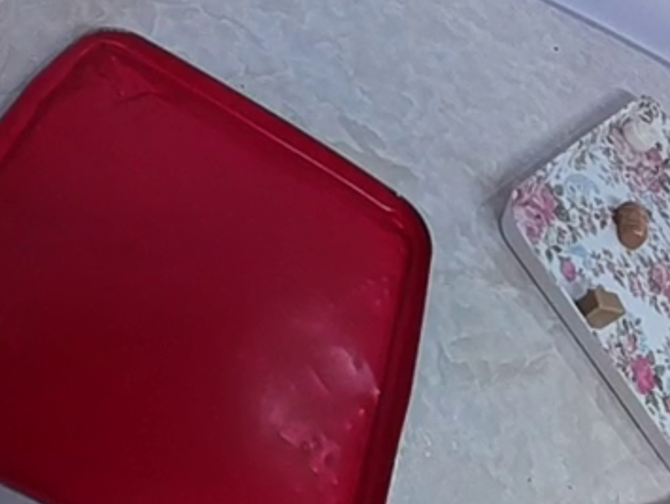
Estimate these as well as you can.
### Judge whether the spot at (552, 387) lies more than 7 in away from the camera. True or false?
true

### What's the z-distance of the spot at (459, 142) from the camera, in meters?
0.377 m

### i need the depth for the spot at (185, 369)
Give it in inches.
9.1 in

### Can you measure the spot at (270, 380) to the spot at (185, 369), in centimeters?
3.4 cm

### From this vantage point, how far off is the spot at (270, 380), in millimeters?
248 mm

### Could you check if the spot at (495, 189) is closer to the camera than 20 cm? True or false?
false

